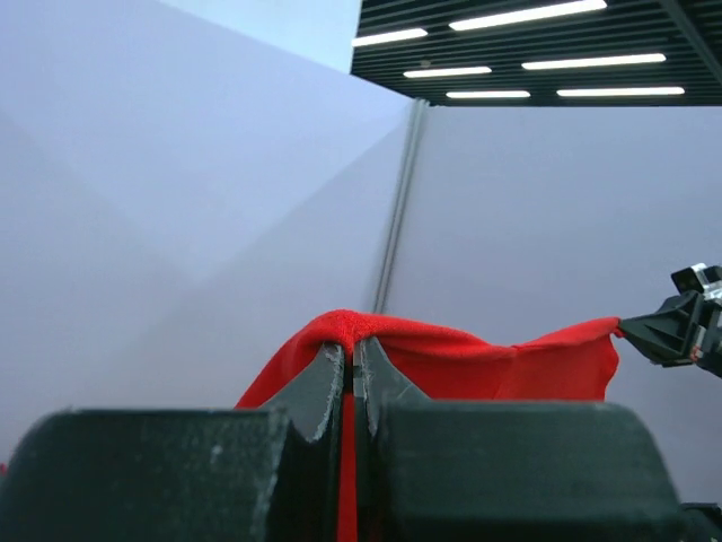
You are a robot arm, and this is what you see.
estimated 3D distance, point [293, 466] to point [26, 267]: 942 millimeters.
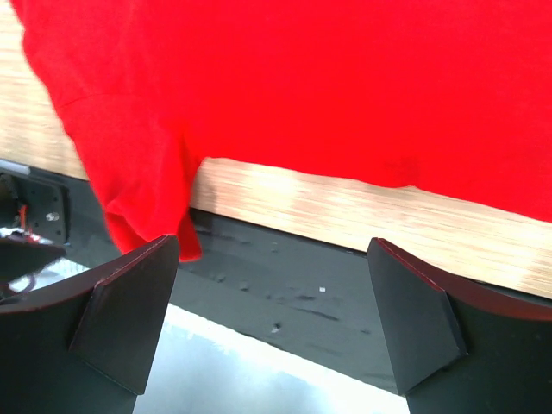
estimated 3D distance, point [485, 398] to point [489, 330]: 16 millimeters.
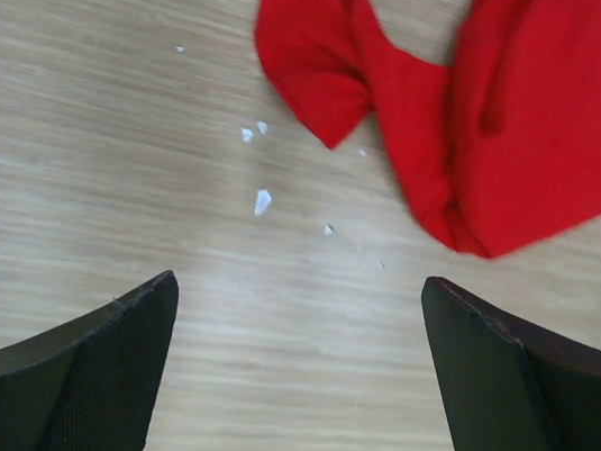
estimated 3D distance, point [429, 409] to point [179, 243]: 221 millimeters.
